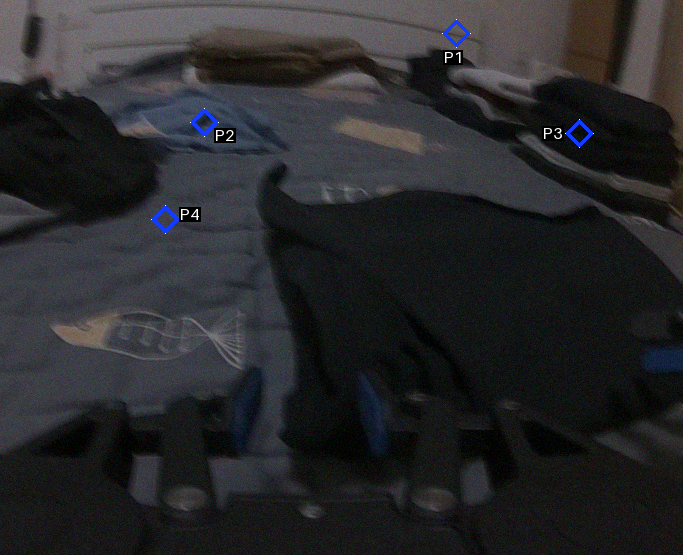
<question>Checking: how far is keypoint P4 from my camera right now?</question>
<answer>40 cm</answer>
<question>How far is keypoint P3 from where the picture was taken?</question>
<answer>73 cm</answer>
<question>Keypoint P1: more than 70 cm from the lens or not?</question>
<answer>yep</answer>
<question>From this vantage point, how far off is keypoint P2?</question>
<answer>67 cm</answer>
